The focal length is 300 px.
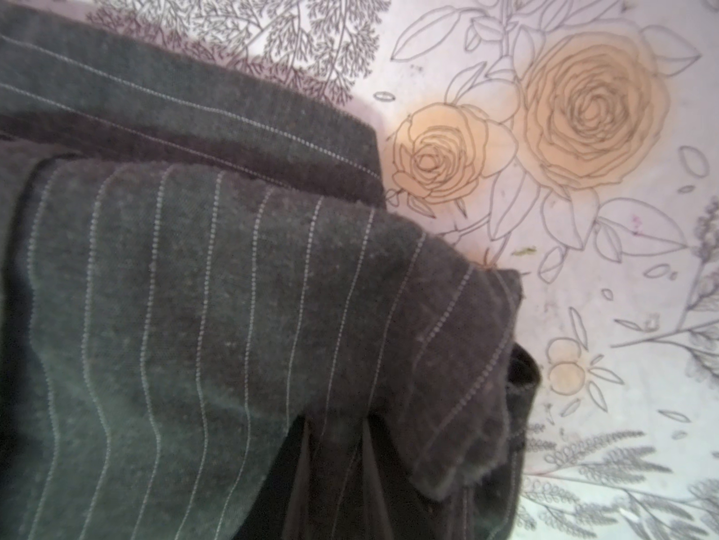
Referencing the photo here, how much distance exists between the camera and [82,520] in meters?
0.083

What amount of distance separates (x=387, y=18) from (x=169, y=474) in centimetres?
13.9

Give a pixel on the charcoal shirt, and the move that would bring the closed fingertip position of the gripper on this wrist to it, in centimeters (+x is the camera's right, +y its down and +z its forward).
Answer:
[189, 304], offset (-3.5, -4.0, -2.1)

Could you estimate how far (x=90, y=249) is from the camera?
6.5 cm

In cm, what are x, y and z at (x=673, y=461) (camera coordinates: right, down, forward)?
(9.6, 5.5, 10.2)

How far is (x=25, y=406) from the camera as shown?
72 mm

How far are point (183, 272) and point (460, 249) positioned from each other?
3.03 inches

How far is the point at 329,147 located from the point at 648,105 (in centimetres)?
8.7

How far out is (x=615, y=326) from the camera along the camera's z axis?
0.097 metres

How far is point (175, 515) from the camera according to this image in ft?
0.297

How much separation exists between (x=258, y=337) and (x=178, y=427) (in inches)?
1.36

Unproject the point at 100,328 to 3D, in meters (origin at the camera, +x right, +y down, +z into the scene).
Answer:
(-0.063, 0.013, 0.069)

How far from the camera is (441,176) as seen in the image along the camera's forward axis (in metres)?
0.091

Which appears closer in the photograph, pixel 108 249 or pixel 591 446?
pixel 108 249

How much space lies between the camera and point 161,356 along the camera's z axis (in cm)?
7.5

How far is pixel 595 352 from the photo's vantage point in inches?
3.85

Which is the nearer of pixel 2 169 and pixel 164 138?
pixel 2 169

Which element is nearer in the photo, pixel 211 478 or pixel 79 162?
pixel 79 162
